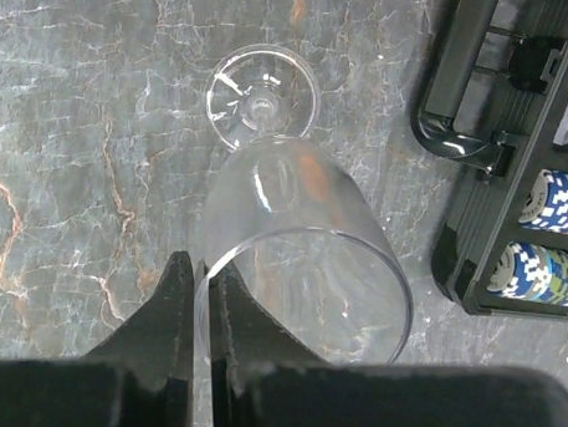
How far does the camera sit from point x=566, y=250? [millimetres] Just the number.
402

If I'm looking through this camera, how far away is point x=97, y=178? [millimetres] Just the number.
307

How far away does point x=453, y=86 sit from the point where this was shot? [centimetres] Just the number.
35.0

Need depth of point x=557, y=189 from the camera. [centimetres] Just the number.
35.8

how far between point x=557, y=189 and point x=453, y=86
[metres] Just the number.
0.091

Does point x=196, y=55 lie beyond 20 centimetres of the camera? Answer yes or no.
yes

